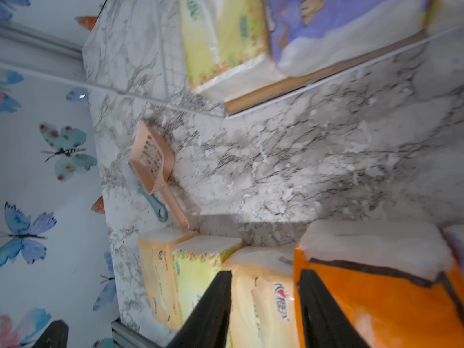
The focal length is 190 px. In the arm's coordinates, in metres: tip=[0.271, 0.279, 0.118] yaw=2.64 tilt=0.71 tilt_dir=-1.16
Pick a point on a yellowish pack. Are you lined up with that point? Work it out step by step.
Yellowish pack: at (155, 242)
Where the gripper would land if it went straight down: (302, 247)
Gap right in the image: about -0.226 m
Gap up in the image: about -0.051 m (as if seen from straight overhead; perspective puts the point's pixel above the landing spot)
Image right, in the arm's axes = (cos(yaw), sin(yaw)) = (cos(2.64), sin(2.64)) = (-0.877, 0.481)
Image up, in the arm's axes = (-sin(yaw), cos(yaw)) = (-0.481, -0.877)
Move = gap right * image right + gap up * image up = -0.226 * (-0.877, 0.481) + (-0.051) * (-0.481, -0.877) = (0.223, -0.064) m
Goal = tip + move = (0.271, 0.279) + (0.223, -0.064) = (0.494, 0.215) m
Length of the move = sqrt(0.223^2 + (-0.064)^2) = 0.232 m
Lined up (within 0.02 m)? 0.232 >= 0.02, so no
